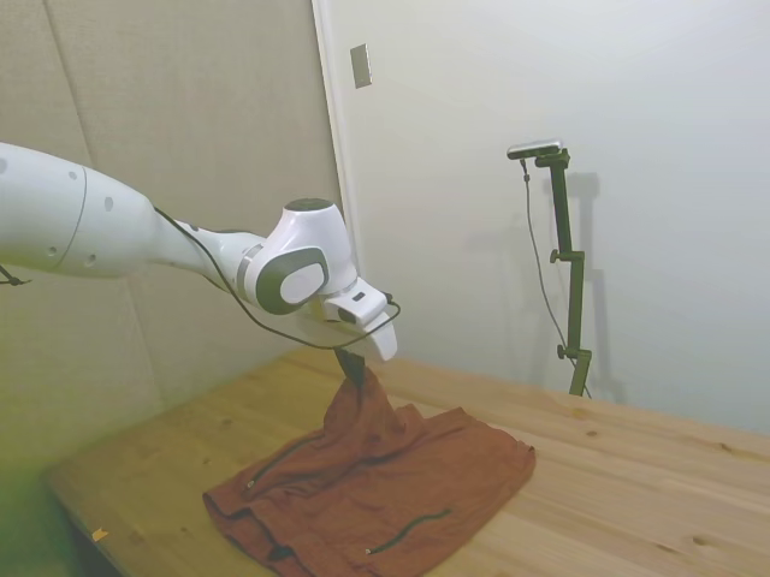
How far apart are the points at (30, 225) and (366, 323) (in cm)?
41.9
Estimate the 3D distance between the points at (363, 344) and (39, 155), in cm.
46.7
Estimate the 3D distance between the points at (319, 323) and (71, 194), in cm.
42.9
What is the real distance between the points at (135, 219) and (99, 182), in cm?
4.5
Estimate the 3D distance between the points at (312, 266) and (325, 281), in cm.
3.7
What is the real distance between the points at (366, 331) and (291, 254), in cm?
16.4
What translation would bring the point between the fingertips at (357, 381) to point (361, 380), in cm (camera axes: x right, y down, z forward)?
0.7, -0.4, -0.8
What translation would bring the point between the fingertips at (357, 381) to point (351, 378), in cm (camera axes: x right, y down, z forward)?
-1.0, -0.9, -1.5
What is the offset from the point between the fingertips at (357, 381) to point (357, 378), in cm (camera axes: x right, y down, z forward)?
0.1, -1.1, -2.2
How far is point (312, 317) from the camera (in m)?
0.802
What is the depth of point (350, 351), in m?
0.789
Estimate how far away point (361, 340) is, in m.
0.739
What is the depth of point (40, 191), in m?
0.409
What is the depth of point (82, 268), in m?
0.457
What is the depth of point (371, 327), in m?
0.701
